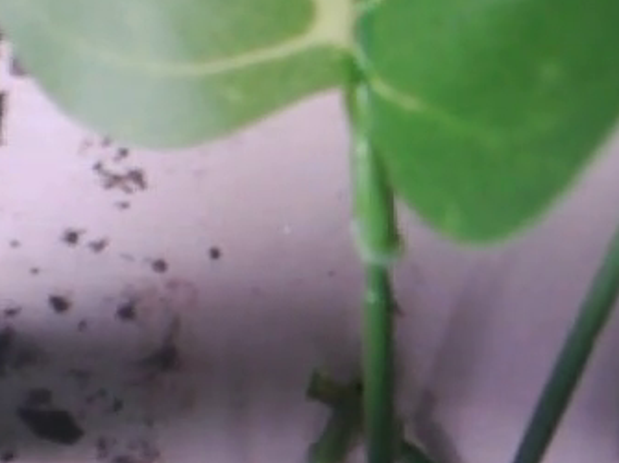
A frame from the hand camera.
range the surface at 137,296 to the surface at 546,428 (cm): 5.9
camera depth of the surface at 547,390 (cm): 12.6
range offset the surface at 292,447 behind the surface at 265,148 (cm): 2.2
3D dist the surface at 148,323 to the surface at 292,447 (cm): 2.8
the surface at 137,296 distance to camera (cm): 12.1
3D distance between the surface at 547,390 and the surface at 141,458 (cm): 5.8
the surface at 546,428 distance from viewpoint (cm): 12.9
